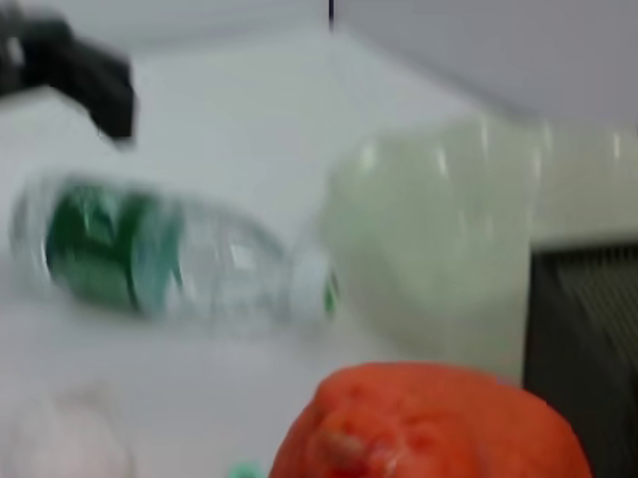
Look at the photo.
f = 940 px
- If both sat the same distance from one lamp, which of the white cap at pixel (311, 283) or the bottle at pixel (156, 255) would cast the larger shadow?
- the bottle
- Panning a tight window horizontally from the white cap at pixel (311, 283) toward the bottle at pixel (156, 255): is that a pan to the left or right?
- left
- For someone standing across from the camera and looking straight back at it, is the white cap at pixel (311, 283) to the right or left of the bottle at pixel (156, 255)?
- left
- Suppose the bottle at pixel (156, 255) exactly fills one box and the white cap at pixel (311, 283) exactly fills another. Which box holds the white cap at pixel (311, 283), the smaller box or the bigger box?
- the smaller box
